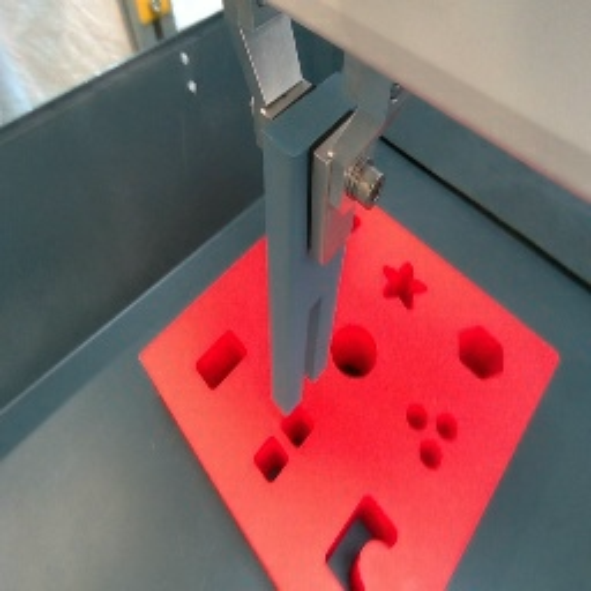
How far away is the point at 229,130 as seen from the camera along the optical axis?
37.6cm

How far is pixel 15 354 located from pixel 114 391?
85mm

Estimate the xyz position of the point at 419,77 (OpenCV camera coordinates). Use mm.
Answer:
(27, -34, 74)

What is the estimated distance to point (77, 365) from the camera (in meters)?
0.33

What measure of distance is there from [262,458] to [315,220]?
6.40 inches

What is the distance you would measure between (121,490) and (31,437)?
0.09 meters

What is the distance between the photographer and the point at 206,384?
0.960 ft

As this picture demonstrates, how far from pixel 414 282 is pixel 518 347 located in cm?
8.5

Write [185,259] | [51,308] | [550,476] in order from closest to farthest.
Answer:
[550,476] → [51,308] → [185,259]

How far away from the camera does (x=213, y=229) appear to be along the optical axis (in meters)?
0.40

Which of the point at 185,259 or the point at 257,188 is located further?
the point at 257,188

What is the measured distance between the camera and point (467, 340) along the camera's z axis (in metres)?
0.29

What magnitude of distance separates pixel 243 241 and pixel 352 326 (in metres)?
0.16

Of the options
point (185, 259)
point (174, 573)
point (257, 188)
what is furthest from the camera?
point (257, 188)

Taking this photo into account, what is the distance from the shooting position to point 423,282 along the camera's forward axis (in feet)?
0.99

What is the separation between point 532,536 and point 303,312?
8.96 inches

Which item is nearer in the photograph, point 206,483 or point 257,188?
point 206,483

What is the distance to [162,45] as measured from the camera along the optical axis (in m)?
0.31

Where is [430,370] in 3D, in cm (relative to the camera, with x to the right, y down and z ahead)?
(10.4, 4.2, 26.5)

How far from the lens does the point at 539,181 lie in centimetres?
36.5

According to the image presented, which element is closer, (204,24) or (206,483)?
(206,483)

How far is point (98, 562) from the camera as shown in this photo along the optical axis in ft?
0.85

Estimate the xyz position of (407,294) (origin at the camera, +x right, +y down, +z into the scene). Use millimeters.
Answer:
(105, -1, 319)
